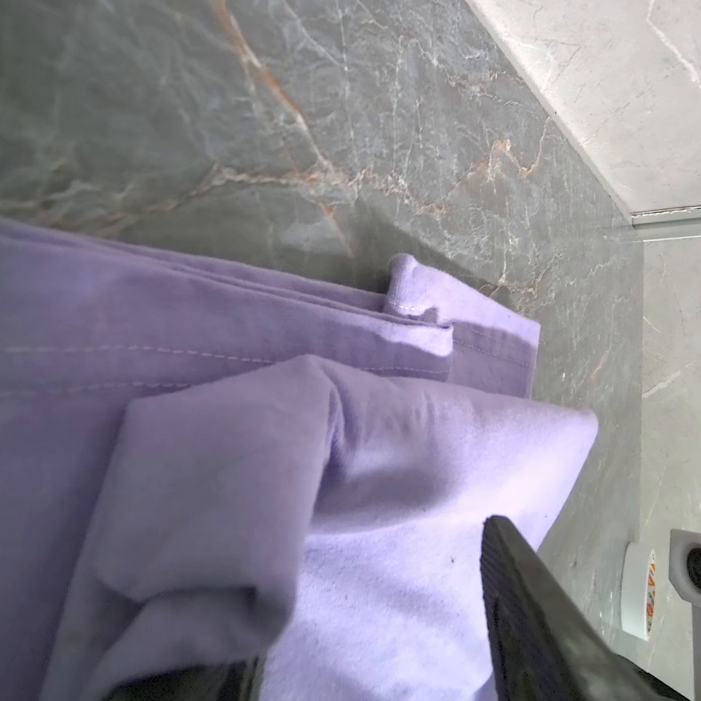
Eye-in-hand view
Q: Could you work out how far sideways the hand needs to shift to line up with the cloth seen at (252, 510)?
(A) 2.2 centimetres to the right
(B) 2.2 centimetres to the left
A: B
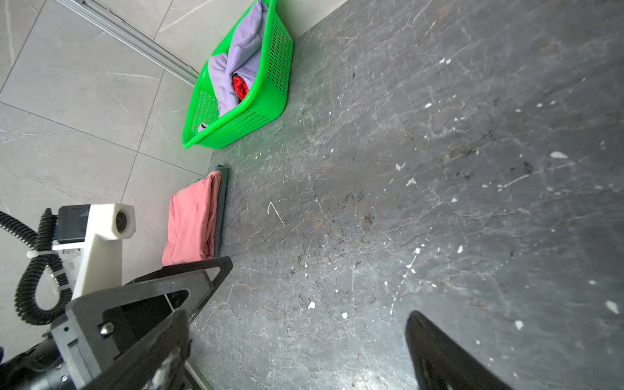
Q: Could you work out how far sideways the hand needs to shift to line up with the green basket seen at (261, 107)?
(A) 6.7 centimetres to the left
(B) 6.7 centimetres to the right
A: A
